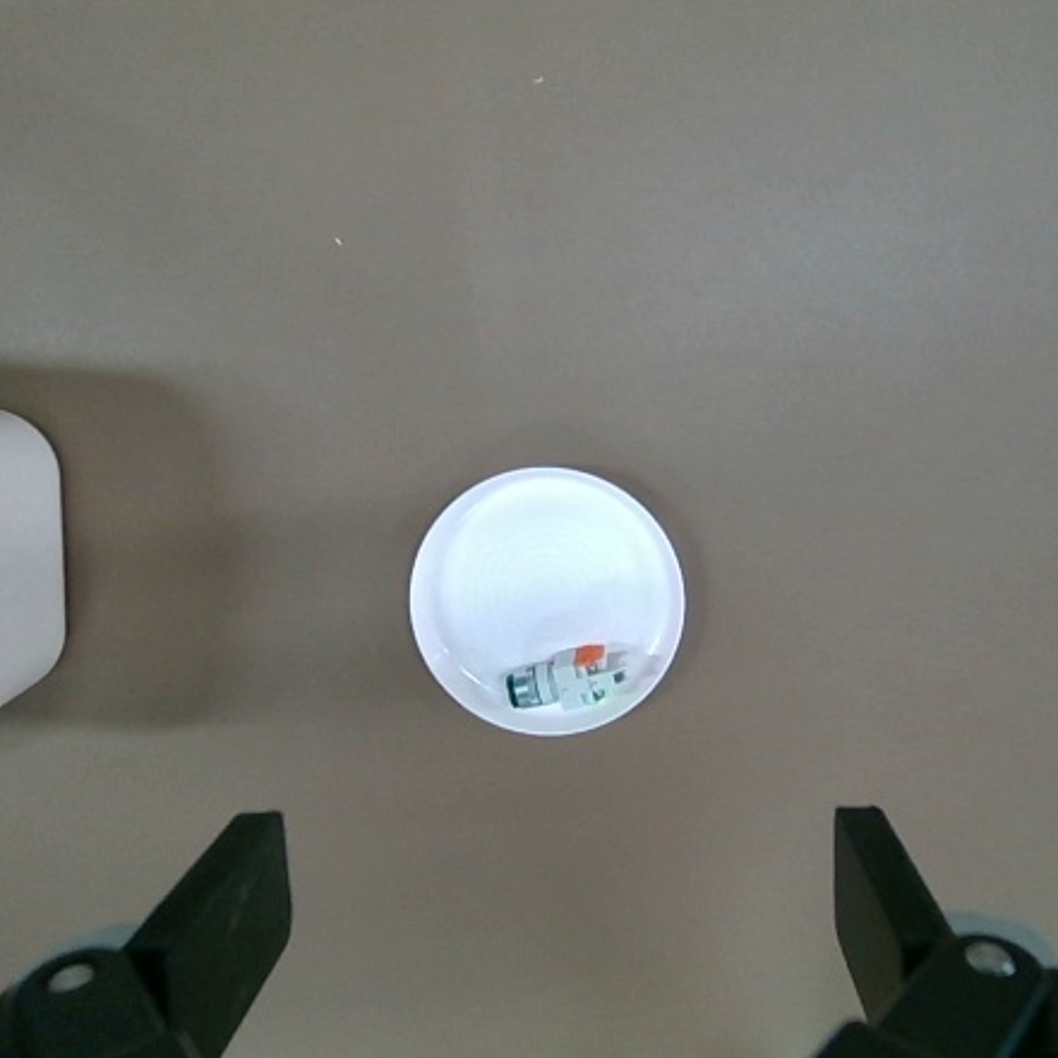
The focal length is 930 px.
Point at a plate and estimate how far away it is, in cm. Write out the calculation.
Location: (545, 564)
Edges: (411, 602), (684, 602)
Apparent span = 684 - 411 = 273 px
Real span ≈ 18.5 cm
Distance from the camera = focal length * real span / apparent span = 930 * 18.5 / 273 = 63.0 cm
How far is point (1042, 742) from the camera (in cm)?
64.2
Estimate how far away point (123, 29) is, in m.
0.599
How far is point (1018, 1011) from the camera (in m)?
0.095
